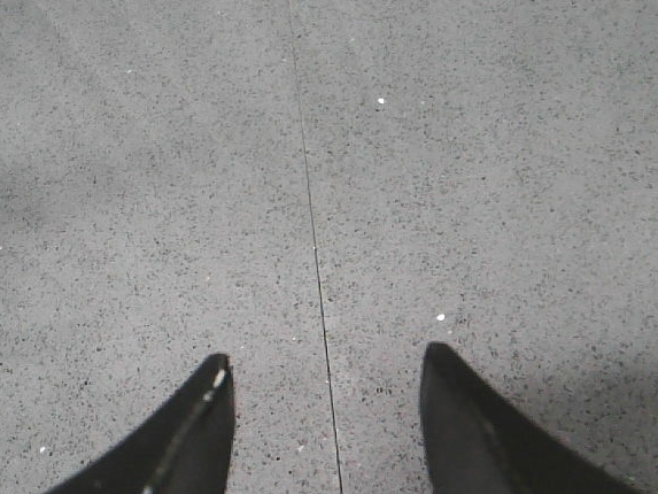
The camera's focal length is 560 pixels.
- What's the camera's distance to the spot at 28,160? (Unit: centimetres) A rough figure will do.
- Somewhere near 49cm.
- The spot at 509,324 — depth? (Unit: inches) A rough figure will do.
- About 13in from the camera.
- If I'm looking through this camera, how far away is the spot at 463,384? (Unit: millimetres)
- 95mm from the camera.
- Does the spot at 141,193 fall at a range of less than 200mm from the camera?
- nope
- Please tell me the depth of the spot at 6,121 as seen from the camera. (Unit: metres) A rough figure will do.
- About 0.52m from the camera.
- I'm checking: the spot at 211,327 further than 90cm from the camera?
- nope
